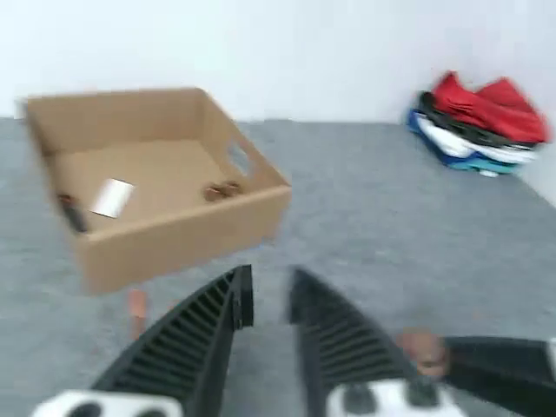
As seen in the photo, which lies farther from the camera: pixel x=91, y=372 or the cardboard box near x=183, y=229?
the cardboard box near x=183, y=229
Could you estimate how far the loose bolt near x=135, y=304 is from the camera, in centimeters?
about 31.6cm
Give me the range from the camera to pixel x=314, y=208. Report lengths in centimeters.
about 46.5cm
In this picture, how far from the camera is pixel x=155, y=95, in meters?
about 0.435m
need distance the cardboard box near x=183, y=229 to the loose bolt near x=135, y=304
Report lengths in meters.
about 0.071m
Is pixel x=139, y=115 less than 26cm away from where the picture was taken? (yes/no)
no
